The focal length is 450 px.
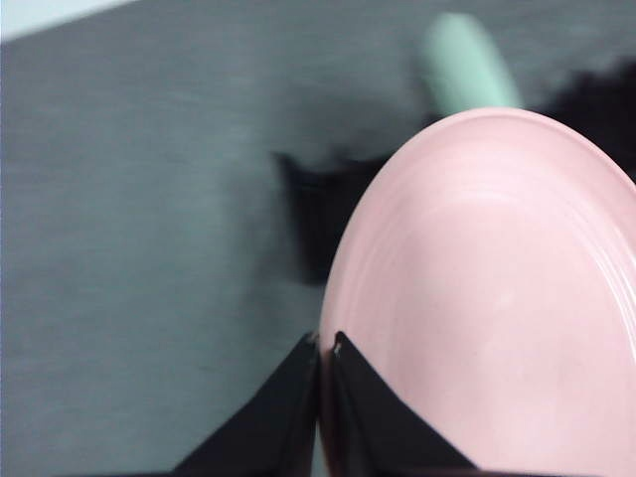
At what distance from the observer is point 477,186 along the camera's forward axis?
16.7 centimetres

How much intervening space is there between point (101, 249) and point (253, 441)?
1.598 feet

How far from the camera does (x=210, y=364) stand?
1.460 feet

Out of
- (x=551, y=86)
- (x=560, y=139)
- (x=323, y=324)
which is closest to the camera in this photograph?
(x=323, y=324)

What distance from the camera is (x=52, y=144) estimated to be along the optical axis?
55.8 centimetres

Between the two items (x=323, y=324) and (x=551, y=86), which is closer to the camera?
(x=323, y=324)

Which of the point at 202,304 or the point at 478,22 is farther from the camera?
the point at 478,22

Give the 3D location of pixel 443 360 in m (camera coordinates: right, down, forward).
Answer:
(0.037, 0.038, 0.141)

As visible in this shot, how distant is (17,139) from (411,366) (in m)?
0.617

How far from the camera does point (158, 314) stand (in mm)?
468

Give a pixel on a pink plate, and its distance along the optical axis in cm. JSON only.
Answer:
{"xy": [487, 299], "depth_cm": 15.5}

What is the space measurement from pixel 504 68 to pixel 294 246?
1.073ft

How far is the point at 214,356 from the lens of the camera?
1.468ft

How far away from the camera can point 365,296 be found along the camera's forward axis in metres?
0.133

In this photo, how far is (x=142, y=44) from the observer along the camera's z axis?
60.3 centimetres

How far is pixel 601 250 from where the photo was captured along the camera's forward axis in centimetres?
18.9

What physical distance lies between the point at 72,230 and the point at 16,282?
0.262 feet

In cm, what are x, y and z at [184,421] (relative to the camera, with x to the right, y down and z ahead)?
(-13.4, 17.3, 42.8)
